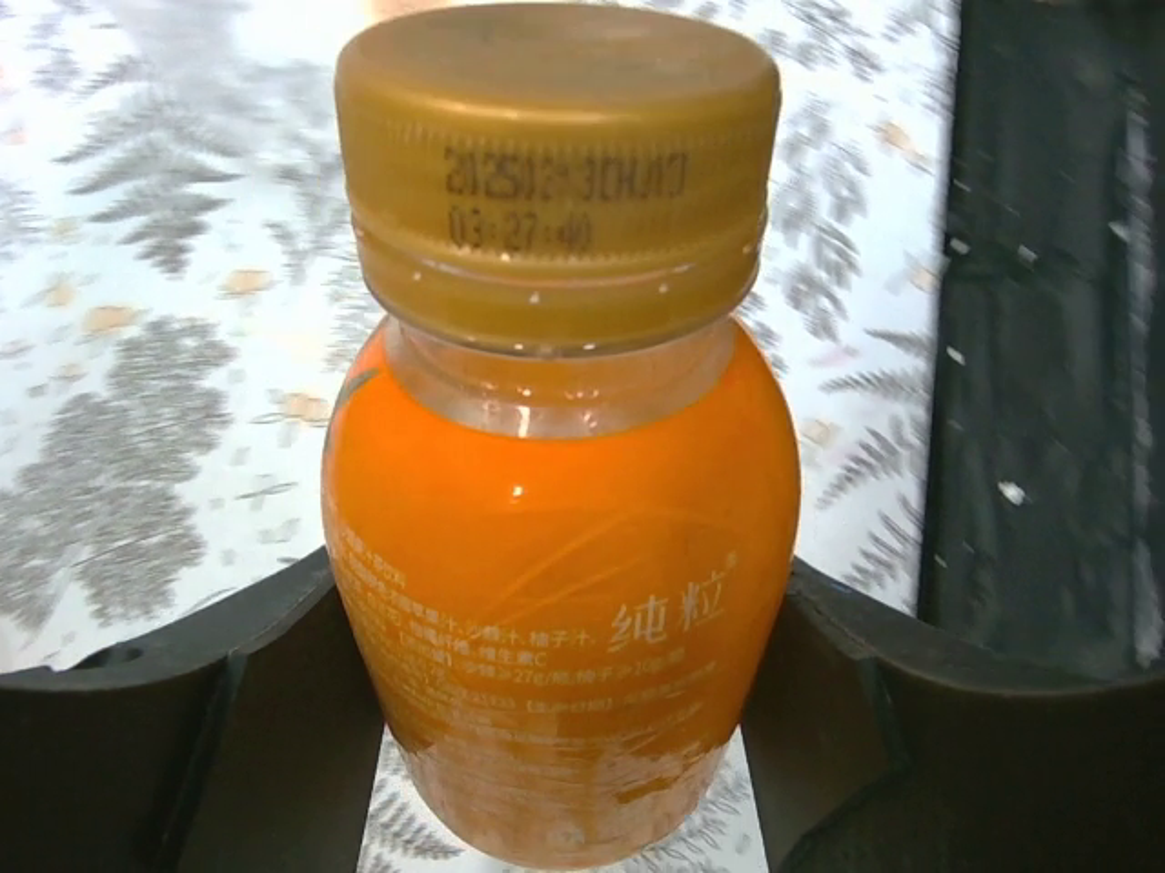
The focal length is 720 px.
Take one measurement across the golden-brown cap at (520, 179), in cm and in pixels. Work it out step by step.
Real size ~ 3.6 cm
Endpoints: (346, 179), (769, 179)
Size in pixels = 769 - 346 = 423 px
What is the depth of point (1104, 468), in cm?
24.4
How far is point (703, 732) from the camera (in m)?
0.10
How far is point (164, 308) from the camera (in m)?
0.29
